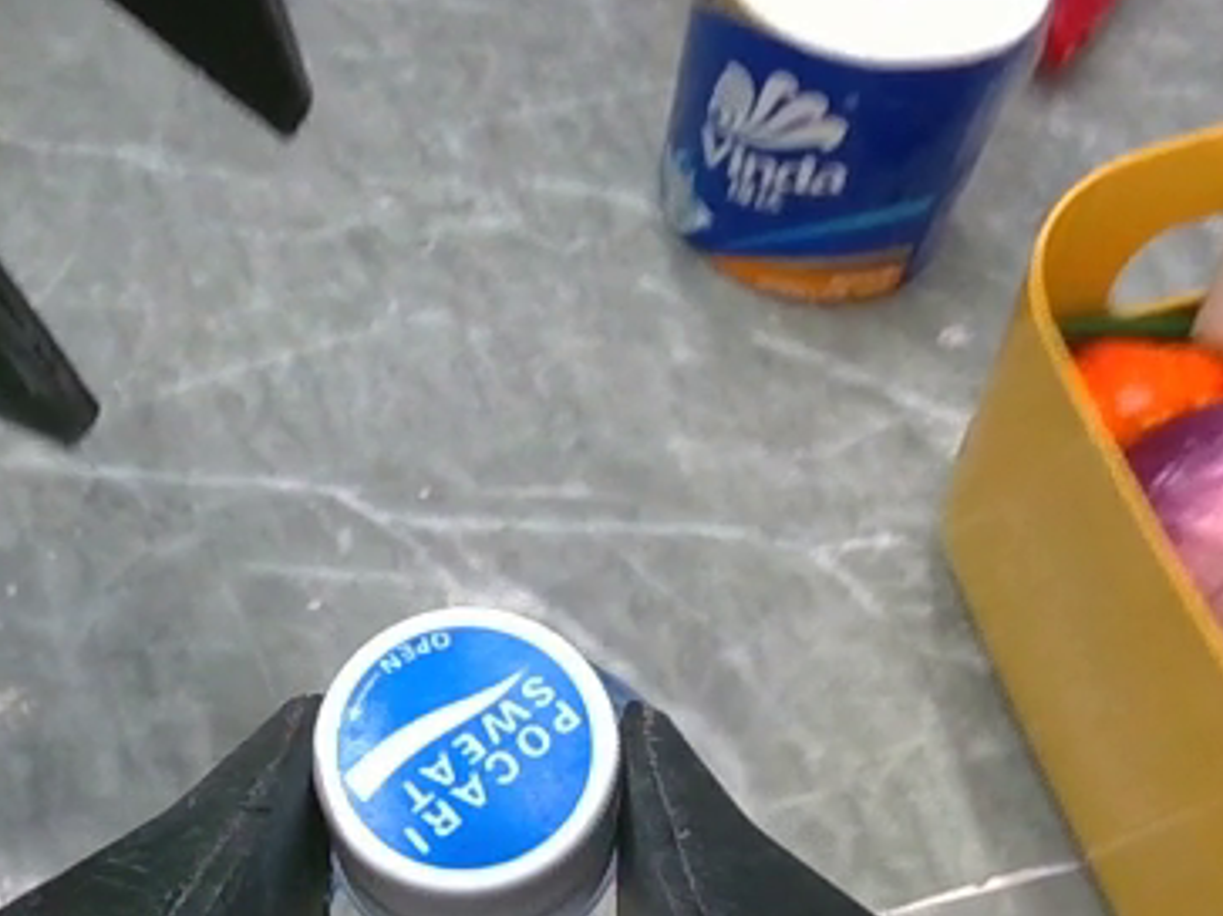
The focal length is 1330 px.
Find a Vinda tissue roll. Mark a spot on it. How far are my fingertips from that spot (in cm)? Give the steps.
Where the fingertips would meet: pixel (472, 736), depth ≈ 14.9 cm
Vinda tissue roll: pixel (847, 62), depth ≈ 37.0 cm
Ahead = object depth − fingertip depth = 37.0 − 14.9 = 22.1 cm
Right of the fingertips ≈ 9.7 cm
Down from the fingertips ≈ -16.1 cm
Distance = √(ahead² + right² + down²) = √(22.1² + 9.7² + (-16.1)²) = 29.0 cm
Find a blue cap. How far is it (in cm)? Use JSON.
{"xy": [466, 749], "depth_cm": 12.5}
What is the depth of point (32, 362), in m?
0.212
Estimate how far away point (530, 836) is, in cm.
12.1
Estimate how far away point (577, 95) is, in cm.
50.0
